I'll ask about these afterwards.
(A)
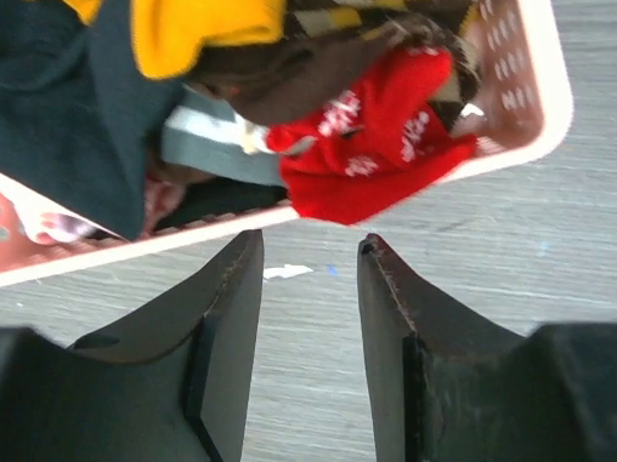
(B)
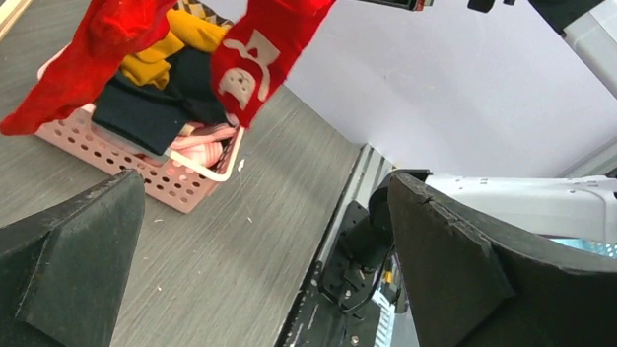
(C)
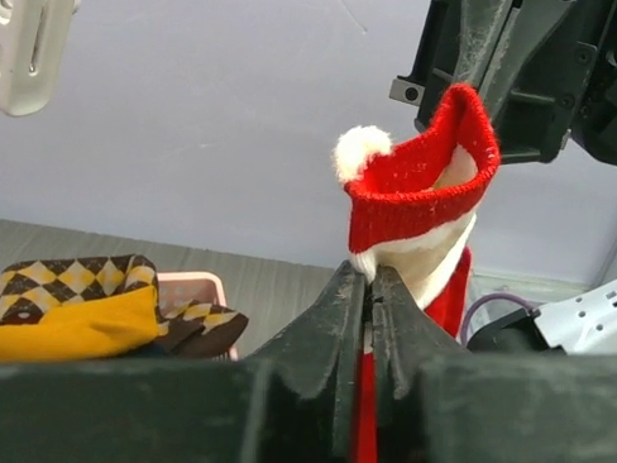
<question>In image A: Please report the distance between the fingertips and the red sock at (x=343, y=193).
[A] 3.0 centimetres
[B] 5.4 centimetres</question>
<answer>B</answer>
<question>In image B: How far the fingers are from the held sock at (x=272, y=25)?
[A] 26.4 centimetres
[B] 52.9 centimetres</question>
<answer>A</answer>
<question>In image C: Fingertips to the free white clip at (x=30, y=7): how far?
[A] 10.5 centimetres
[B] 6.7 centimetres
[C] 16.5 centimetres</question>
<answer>A</answer>
